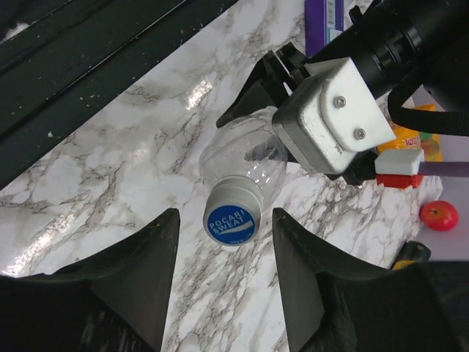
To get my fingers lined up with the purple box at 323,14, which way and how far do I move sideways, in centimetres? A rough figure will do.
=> Right 14 cm
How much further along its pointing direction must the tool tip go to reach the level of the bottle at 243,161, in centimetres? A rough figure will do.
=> 4 cm
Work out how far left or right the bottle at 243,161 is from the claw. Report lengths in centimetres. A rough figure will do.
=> Right 1 cm
